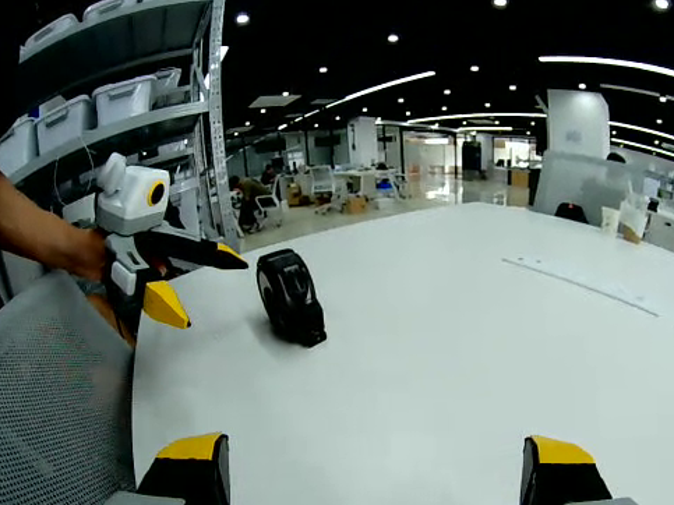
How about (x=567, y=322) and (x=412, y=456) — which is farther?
(x=567, y=322)

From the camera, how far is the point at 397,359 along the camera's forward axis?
0.812 feet

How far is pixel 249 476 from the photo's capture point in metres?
0.144

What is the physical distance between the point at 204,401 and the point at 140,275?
11.9cm

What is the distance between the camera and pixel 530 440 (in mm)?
75

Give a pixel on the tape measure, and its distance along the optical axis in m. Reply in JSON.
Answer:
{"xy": [292, 299], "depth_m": 0.284}

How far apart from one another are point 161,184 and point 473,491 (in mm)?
361

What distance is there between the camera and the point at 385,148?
547.6 cm

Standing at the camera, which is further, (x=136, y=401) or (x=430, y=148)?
(x=430, y=148)

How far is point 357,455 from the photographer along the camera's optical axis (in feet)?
0.510

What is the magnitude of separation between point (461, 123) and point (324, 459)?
5.967 m

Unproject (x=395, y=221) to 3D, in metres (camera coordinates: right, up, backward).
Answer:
(0.158, 0.087, -0.795)

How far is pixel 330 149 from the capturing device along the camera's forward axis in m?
5.587

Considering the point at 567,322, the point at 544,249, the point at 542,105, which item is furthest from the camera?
the point at 542,105

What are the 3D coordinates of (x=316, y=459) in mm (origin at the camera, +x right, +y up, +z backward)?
(-18, -130, -155)

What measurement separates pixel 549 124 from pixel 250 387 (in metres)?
5.657

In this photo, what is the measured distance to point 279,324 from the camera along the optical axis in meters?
0.310

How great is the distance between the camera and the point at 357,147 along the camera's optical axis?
5.434 metres
